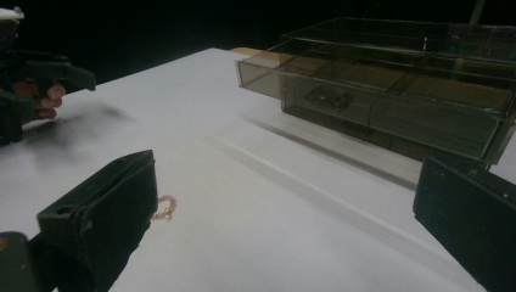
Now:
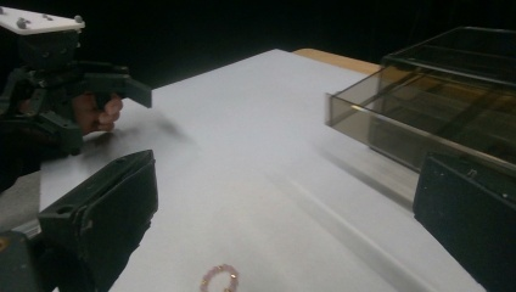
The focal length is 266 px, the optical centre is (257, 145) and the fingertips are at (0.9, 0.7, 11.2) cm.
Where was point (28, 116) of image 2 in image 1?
out of view
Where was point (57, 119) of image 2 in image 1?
[8, 95]
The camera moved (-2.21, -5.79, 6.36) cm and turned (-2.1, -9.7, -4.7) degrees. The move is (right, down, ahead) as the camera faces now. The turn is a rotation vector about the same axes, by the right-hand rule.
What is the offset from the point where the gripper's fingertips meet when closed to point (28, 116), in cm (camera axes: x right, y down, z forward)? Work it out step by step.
Same point in image 1: out of view, so can't triangulate
Estimated depth ≈ 23.0 cm
Right of the camera ≈ -20.1 cm
Down from the camera ≈ -2.6 cm
Offset = (right, down, depth) − fingertips = (-20.1, -2.6, 23.0) − (0.9, 0.7, 11.2) = (-21.0, -3.3, 11.8) cm
Between the fingers? no
